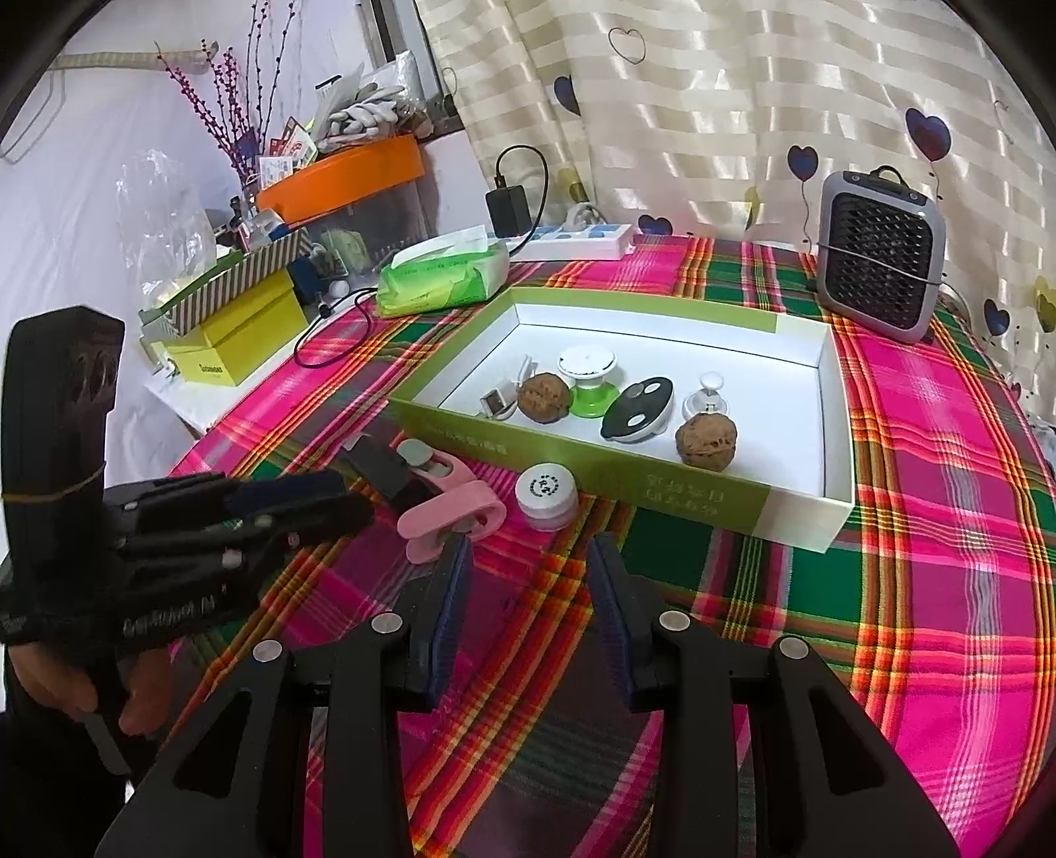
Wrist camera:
With x increasing rightward, is the step dx from the orange-lidded bin at <344, 175> to the image centre positive?
A: no B: yes
-> B
Would the centre of the photo get closer to the orange-lidded bin at <344, 175> if the orange-lidded bin at <344, 175> were nudged slightly rightward?
A: no B: yes
-> B
